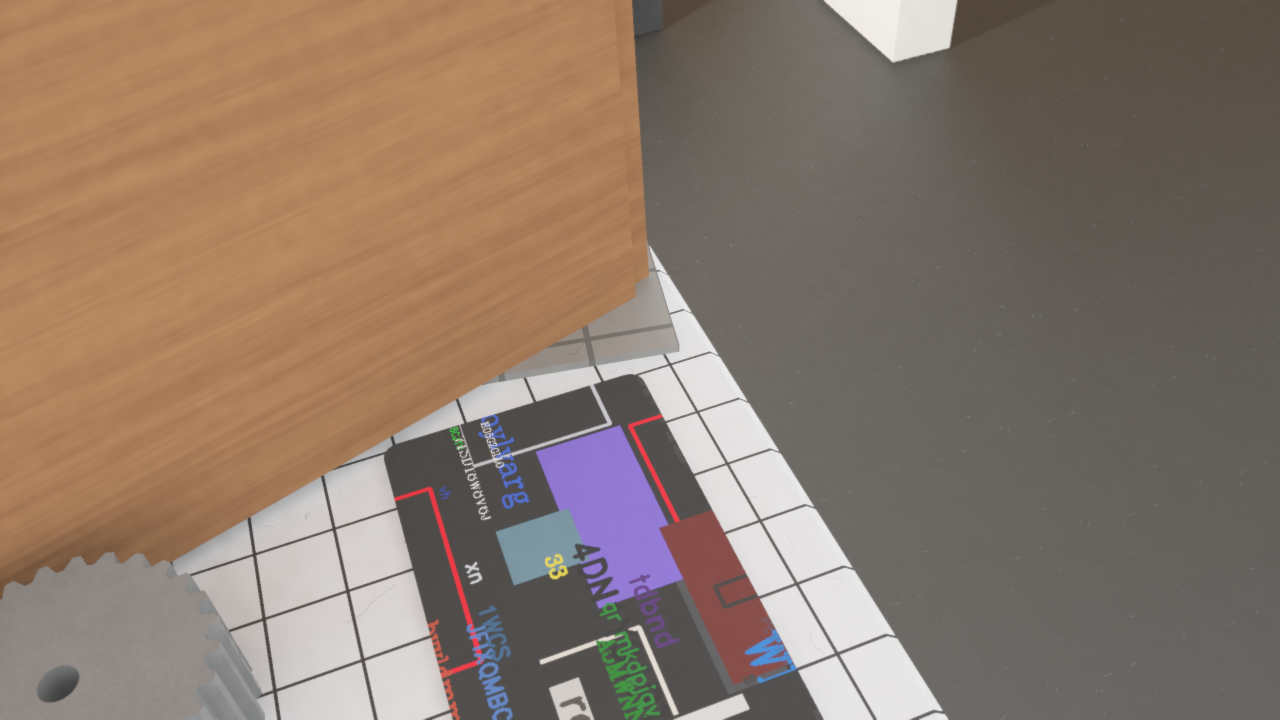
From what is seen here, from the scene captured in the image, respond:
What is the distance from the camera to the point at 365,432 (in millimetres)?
208

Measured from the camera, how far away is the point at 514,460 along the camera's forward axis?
20.8 cm

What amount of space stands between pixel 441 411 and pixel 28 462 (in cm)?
7.6

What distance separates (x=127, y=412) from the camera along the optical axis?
0.172 metres

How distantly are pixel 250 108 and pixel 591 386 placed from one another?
9.0 centimetres

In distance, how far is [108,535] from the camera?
0.598 feet

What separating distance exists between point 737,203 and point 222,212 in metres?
1.677

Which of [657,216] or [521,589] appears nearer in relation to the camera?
[521,589]

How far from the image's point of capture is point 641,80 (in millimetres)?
2105

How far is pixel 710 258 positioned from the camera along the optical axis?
1711 millimetres

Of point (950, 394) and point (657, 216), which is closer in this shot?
point (950, 394)

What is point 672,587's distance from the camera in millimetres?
186

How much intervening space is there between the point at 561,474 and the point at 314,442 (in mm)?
46

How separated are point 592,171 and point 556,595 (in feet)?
0.264

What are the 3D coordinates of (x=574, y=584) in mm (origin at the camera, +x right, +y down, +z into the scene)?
(-11, 39, 188)

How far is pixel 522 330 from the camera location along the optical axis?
22.1 cm

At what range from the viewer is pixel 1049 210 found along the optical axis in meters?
1.751

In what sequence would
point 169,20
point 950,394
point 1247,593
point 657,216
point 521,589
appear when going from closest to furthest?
1. point 169,20
2. point 521,589
3. point 1247,593
4. point 950,394
5. point 657,216

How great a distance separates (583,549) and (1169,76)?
214.9 cm

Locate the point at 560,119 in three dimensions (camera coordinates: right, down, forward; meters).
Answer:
(-0.014, -0.044, 0.197)

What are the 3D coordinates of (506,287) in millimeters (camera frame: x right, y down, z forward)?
(-26, -14, 211)

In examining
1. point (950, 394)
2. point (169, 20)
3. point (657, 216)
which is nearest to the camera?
point (169, 20)

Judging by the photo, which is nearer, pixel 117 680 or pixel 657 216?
pixel 117 680
